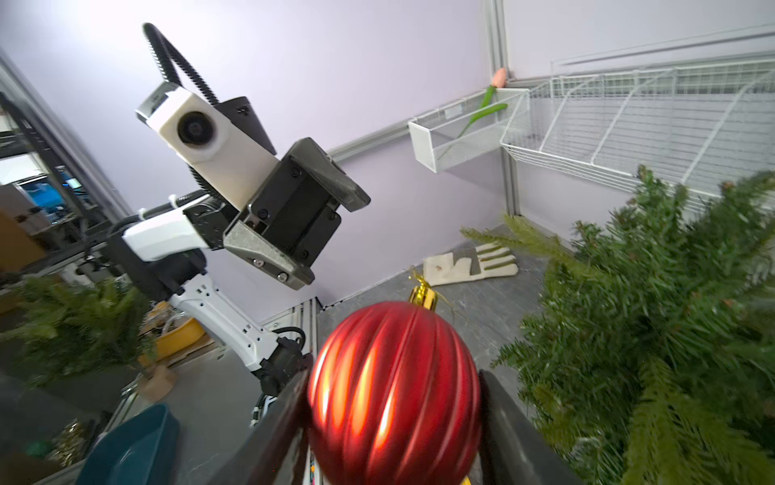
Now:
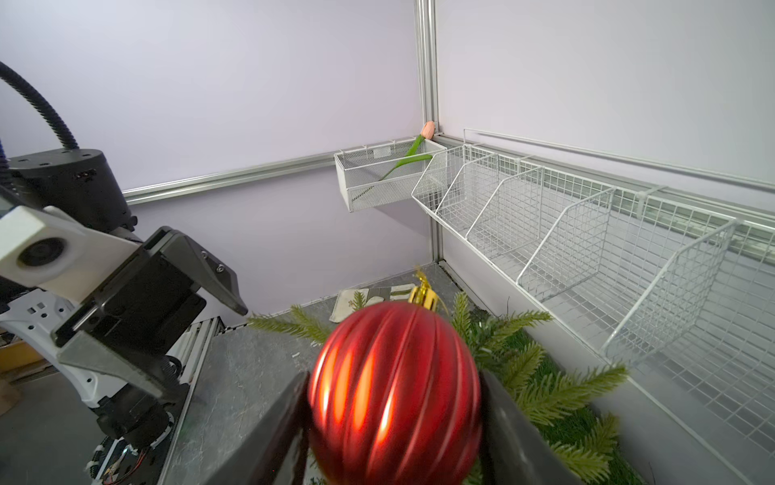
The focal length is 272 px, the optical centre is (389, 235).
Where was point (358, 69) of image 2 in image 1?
[423, 29]
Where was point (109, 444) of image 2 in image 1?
[263, 405]
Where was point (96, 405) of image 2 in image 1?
[258, 367]
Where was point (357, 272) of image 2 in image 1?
[436, 239]
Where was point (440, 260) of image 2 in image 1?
[516, 215]
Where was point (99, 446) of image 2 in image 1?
[256, 408]
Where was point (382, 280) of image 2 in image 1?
[463, 243]
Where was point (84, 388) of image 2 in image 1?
[246, 352]
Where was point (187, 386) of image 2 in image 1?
[310, 355]
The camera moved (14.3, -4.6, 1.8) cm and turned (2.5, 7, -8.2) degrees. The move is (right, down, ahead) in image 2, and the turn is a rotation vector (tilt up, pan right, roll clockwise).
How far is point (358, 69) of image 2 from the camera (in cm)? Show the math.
Match in image 1: (423, 29)
Lens distortion: small, but non-square pixels can throw off triangulation
Depth by eye ≈ 68.6 cm
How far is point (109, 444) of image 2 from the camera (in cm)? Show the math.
Match in image 1: (263, 405)
Lens distortion: small, but non-square pixels can throw off triangulation
Depth by eye ≈ 52.0 cm
